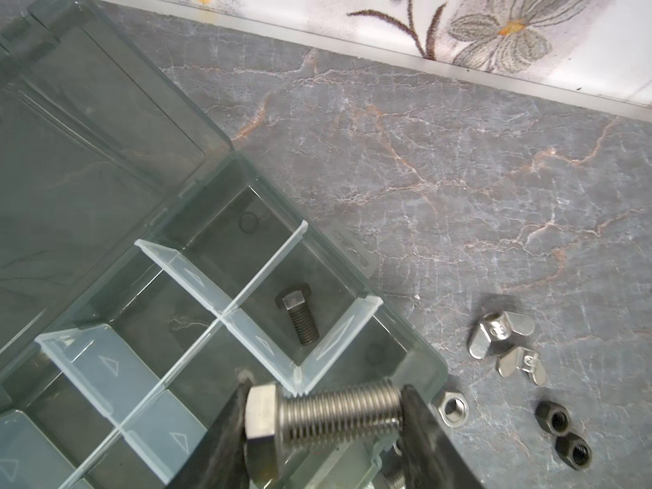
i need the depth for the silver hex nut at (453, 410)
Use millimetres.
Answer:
Seen from the camera, the silver hex nut at (453, 410) lies at a depth of 220 mm.
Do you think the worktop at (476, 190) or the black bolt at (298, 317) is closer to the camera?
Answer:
Of the worktop at (476, 190) and the black bolt at (298, 317), nearest the camera position is the black bolt.
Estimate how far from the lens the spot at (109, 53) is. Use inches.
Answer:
Seen from the camera, the spot at (109, 53) lies at a depth of 8.9 in.
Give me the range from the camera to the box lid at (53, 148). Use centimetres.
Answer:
The camera sees the box lid at (53, 148) at a depth of 21.2 cm.
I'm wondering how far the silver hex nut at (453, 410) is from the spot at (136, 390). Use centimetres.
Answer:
The straight-line distance between the spot at (136, 390) and the silver hex nut at (453, 410) is 22.9 cm.
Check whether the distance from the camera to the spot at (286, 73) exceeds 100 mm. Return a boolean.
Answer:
true
